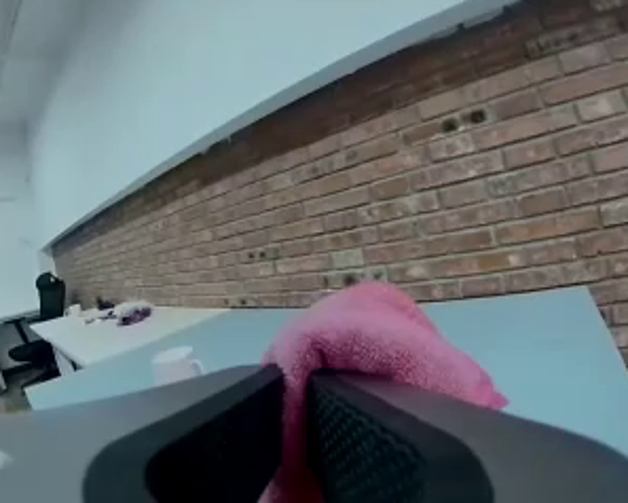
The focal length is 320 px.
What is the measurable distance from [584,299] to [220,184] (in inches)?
46.95

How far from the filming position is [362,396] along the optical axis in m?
0.085

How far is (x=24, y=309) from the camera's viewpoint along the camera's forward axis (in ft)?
9.704

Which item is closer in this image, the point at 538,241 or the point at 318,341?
the point at 318,341

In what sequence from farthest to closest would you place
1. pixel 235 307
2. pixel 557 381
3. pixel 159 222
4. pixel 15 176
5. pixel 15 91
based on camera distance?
pixel 15 176 > pixel 15 91 > pixel 159 222 > pixel 235 307 > pixel 557 381

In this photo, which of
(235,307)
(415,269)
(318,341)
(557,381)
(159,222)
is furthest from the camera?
(159,222)

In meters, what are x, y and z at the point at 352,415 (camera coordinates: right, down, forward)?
(0.010, 0.045, 0.084)

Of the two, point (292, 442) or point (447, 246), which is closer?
point (292, 442)

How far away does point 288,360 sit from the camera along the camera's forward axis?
0.107 meters

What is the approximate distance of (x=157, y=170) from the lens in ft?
4.277

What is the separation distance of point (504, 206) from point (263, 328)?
0.733m

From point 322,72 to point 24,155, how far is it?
14.238 ft

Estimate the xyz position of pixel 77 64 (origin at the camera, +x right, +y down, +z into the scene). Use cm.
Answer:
(-167.6, -128.1, 168.5)

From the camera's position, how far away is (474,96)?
65.7 centimetres

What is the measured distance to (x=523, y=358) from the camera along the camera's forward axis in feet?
1.468

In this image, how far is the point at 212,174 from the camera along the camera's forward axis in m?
1.231

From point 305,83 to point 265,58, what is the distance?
157 mm

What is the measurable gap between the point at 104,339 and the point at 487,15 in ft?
5.400

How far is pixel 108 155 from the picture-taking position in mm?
1513

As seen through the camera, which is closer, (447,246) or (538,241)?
(538,241)

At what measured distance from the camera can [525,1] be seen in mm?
524

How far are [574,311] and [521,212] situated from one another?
0.820 ft

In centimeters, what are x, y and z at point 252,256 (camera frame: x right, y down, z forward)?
(-22.8, 2.2, 117.9)
